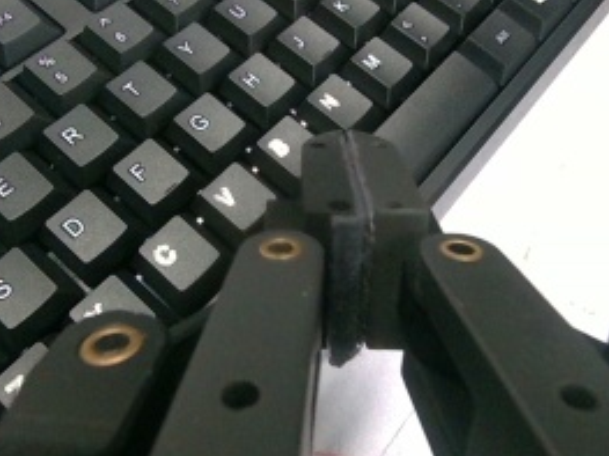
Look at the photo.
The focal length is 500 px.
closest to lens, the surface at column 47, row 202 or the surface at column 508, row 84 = The surface at column 47, row 202.
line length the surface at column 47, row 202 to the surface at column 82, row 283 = 2.0 cm.
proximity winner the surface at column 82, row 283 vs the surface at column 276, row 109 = The surface at column 82, row 283.
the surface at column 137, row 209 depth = 11.6 cm.
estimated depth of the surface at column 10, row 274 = 10.5 cm.
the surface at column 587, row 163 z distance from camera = 15.4 cm.
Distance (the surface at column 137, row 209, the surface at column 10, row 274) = 2.9 cm.
